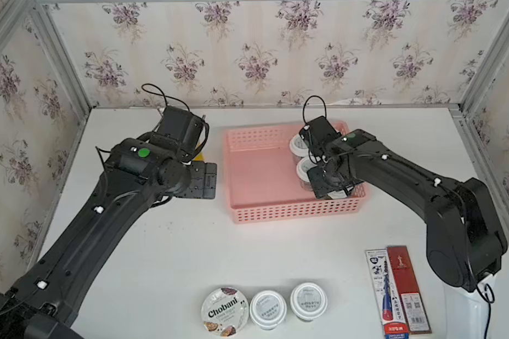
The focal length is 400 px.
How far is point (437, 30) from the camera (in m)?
1.088
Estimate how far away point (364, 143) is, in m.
0.690
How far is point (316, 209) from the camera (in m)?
0.959
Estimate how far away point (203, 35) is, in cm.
108.4
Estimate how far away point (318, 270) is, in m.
0.908
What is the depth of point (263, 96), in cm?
124.1
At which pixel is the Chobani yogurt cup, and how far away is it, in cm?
(225, 311), 79.7 cm
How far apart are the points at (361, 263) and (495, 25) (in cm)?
71.5
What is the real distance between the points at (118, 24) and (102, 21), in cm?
3.9
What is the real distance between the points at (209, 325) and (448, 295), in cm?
43.8
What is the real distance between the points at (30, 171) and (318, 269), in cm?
73.9
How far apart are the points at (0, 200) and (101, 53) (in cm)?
45.9
